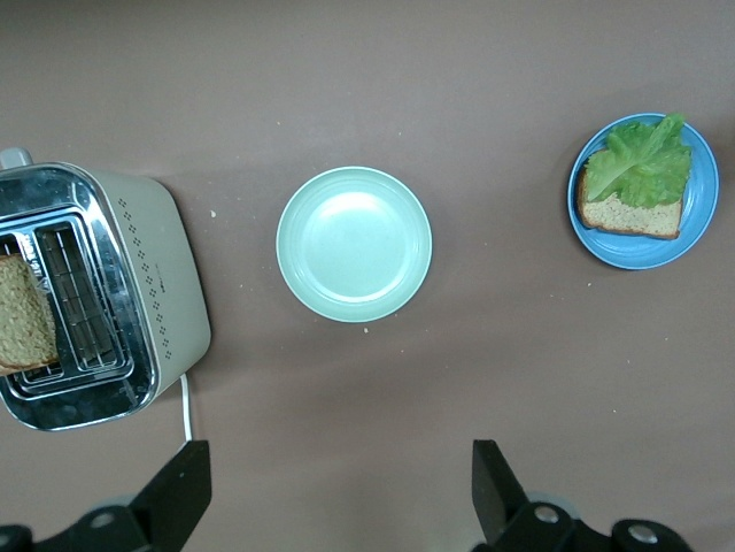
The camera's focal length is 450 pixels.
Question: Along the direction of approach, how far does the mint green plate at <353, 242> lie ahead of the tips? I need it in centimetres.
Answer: 42.8 centimetres

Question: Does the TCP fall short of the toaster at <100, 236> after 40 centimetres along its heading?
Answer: No

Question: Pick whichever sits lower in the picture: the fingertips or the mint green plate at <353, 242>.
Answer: The fingertips

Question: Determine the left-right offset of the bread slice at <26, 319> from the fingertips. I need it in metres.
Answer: 0.310 metres left

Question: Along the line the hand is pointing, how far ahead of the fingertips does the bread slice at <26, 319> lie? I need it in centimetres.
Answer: 24.6 centimetres

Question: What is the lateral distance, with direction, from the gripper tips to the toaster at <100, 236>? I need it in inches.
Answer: 9.4 inches left

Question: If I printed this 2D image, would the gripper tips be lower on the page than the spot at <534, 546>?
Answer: No

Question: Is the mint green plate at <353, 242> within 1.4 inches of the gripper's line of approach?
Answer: No

